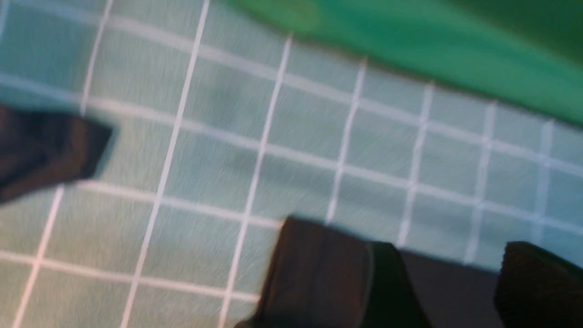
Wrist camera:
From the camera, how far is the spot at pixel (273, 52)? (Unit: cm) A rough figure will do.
It's about 23 centimetres away.

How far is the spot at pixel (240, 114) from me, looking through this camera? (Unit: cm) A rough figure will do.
23 centimetres from the camera.

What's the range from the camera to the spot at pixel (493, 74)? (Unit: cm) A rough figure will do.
Somewhere near 25 centimetres.

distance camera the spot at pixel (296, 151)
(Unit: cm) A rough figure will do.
23 centimetres, roughly.

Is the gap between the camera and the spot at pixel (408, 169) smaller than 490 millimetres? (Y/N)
Y

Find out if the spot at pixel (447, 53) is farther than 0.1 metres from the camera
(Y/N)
Y

